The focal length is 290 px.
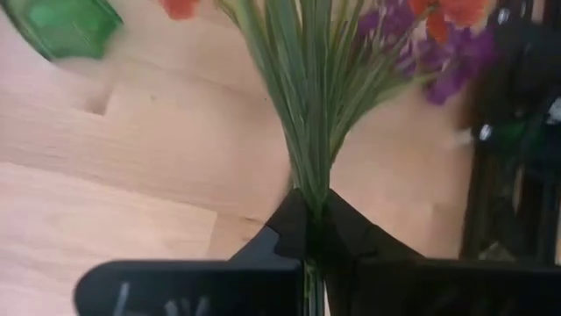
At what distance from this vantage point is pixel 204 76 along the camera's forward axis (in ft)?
0.705

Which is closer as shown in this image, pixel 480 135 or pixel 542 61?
pixel 542 61

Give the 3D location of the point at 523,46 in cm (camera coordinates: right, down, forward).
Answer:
(19.4, -8.9, 22.3)

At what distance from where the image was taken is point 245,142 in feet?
0.712

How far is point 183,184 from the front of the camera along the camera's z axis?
20.5 cm

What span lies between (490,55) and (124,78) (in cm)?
29.8

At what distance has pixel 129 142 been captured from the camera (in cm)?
20.1

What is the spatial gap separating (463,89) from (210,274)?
0.961 ft

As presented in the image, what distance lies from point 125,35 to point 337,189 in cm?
19.9

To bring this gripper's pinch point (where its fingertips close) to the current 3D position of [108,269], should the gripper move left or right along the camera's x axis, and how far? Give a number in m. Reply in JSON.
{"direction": "left", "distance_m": 0.031}

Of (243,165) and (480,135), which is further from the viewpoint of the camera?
(480,135)

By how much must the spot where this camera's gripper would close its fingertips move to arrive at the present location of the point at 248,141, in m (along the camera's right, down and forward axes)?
(-0.035, -0.031, 0.108)

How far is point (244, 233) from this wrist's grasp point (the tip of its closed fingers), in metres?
0.115

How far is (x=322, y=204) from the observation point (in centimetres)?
9.0

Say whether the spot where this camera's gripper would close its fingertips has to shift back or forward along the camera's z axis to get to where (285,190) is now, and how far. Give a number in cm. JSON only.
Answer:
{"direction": "forward", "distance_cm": 11.1}

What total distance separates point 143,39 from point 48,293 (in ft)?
0.611

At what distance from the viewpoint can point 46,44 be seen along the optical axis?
184 millimetres

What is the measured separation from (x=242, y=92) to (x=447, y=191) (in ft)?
0.646

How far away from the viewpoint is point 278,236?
0.067 metres

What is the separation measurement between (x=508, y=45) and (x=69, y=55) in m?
0.343

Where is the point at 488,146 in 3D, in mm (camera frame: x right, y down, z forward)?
(182, -10, 244)

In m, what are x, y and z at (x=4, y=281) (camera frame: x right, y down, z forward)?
(-0.178, 0.079, 0.180)

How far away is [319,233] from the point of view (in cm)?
8.5

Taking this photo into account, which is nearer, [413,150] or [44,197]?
[44,197]

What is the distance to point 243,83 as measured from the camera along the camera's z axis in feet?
0.723
